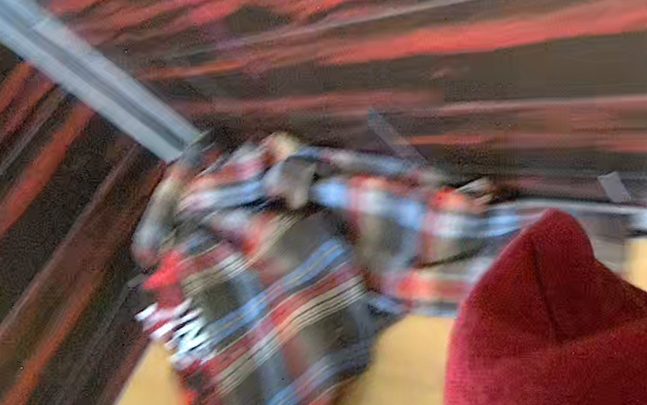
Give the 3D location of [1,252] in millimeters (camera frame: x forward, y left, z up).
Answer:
(810, 395, -53)

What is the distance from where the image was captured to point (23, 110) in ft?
2.629

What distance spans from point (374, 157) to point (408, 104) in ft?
0.473

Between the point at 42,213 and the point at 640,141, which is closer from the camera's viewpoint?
the point at 640,141

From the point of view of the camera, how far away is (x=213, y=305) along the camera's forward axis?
66.1 centimetres

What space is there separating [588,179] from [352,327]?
0.934 ft

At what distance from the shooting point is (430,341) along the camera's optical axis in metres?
0.536

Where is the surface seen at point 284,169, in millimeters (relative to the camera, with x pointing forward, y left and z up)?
(664, 39, 39)

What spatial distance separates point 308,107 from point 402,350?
0.262 metres

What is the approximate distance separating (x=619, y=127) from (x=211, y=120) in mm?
565

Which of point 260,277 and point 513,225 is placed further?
point 260,277

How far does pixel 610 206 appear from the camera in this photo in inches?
18.30

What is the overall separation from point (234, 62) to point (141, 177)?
37.0cm

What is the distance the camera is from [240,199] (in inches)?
27.01

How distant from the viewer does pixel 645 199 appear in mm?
433

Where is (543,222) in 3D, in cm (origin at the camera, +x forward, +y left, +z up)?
(11.1, -4.9, -0.4)

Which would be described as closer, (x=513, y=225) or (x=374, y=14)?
(x=374, y=14)

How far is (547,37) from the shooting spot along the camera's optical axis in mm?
326

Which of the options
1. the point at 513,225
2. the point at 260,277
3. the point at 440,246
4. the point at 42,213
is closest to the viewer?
the point at 513,225

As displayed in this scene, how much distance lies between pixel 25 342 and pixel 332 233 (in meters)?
0.461

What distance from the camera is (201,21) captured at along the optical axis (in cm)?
54.5

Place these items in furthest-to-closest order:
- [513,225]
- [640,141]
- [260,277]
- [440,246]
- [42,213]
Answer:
1. [42,213]
2. [260,277]
3. [440,246]
4. [513,225]
5. [640,141]

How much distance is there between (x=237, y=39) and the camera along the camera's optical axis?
21.40 inches
